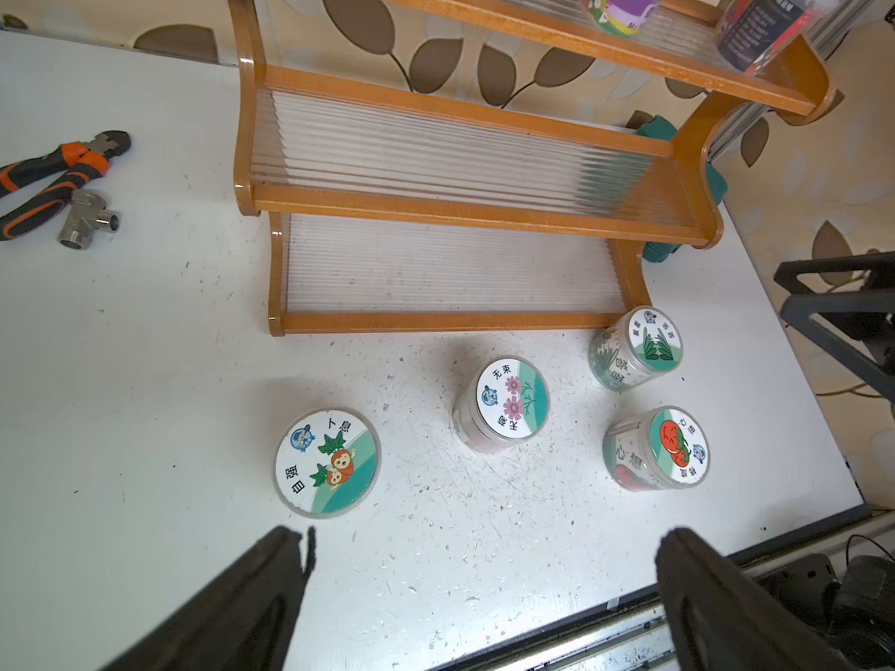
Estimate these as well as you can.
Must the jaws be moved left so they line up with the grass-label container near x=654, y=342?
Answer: No
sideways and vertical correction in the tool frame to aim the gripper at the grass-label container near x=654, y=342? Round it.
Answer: Right by 21 centimetres; down by 12 centimetres
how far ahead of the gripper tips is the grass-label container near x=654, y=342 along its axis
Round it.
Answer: ~34 centimetres
